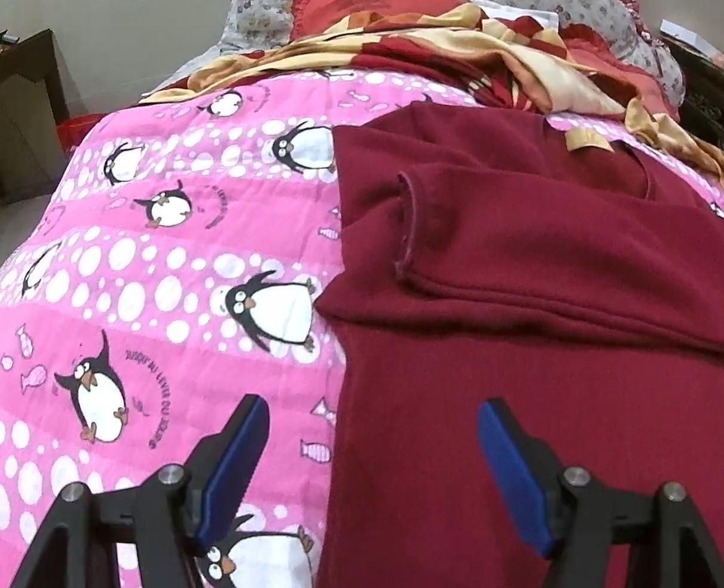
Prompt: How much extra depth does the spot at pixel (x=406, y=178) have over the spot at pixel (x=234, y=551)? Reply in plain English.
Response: Along the depth axis, the spot at pixel (x=406, y=178) lies beyond the spot at pixel (x=234, y=551) by 8.3 cm.

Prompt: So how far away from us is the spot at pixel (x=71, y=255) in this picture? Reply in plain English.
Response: Seen from the camera, the spot at pixel (x=71, y=255) lies at a depth of 18.6 cm.

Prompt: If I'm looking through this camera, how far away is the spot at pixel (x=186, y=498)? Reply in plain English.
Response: Seen from the camera, the spot at pixel (x=186, y=498) lies at a depth of 6.6 cm.

